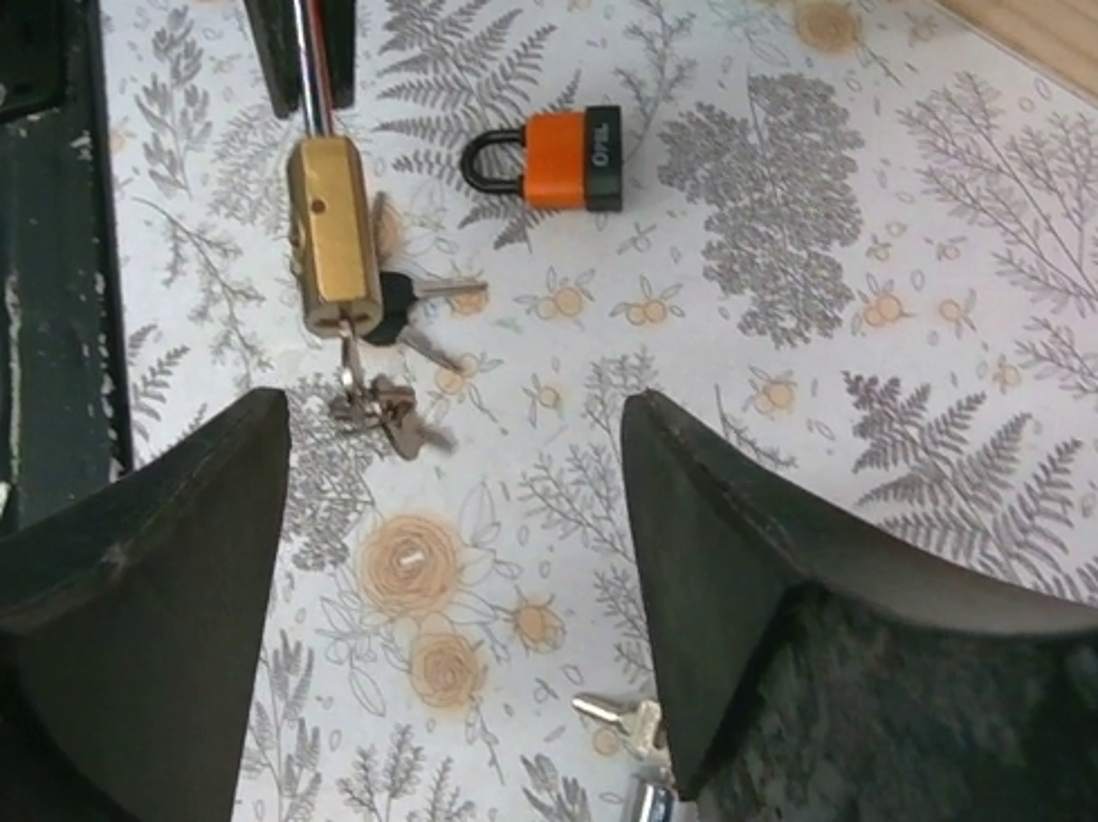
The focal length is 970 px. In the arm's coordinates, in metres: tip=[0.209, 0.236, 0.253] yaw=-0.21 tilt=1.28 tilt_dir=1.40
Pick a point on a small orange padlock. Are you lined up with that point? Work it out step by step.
Small orange padlock: pixel (573, 138)
Going straight down, the gripper lands at: (536, 590)
Error right in the picture ≈ 0.023 m
Error up in the picture ≈ 0.186 m
Picture right, in the arm's axes = (cos(yaw), sin(yaw)) = (cos(-0.21), sin(-0.21)) = (0.978, -0.208)
Picture up, in the arm's axes = (-sin(yaw), cos(yaw)) = (0.208, 0.978)
Move = error right × picture right + error up × picture up = 0.023 × (0.978, -0.208) + 0.186 × (0.208, 0.978) = (0.061, 0.177) m
Target = tip + move = (0.209, 0.236) + (0.061, 0.177) = (0.270, 0.413) m
Length of the move = √(0.061² + 0.177²) = 0.187 m
Lined up (within 0.02 m)? 0.187 ≥ 0.02, so no
